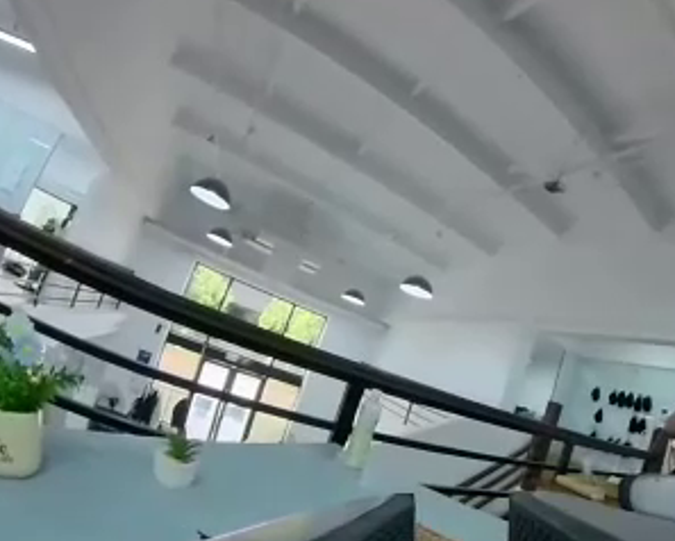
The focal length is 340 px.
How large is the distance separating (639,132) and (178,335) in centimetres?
811.1

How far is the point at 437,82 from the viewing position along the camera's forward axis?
325.9 cm

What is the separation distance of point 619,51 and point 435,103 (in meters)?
1.973

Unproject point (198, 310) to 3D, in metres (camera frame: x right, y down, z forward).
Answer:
(-0.411, 0.108, 1.047)

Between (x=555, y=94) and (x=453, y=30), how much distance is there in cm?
102.9

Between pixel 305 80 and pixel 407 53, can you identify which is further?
pixel 305 80

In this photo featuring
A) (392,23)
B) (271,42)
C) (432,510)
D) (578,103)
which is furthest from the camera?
(271,42)

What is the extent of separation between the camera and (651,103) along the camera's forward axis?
1931 mm

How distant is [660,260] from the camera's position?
270.4cm

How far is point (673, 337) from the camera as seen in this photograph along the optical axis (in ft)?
7.283

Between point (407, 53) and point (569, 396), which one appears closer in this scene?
point (407, 53)

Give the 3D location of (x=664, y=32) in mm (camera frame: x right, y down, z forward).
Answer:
(1969, -1774, 1430)

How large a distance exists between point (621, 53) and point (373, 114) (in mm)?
2732

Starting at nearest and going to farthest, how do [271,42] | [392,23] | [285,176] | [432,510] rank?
[432,510] < [392,23] < [271,42] < [285,176]

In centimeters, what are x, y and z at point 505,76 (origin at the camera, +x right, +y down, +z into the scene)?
(137.3, -183.2, 271.2)

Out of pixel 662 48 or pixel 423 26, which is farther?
pixel 423 26

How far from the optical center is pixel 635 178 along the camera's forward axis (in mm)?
2585

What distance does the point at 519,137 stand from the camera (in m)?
3.257

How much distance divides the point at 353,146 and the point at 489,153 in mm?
1839

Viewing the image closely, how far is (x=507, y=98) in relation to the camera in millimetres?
2913

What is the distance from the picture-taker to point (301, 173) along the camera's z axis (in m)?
5.655

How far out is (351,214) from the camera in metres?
5.849

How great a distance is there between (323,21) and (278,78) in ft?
3.347
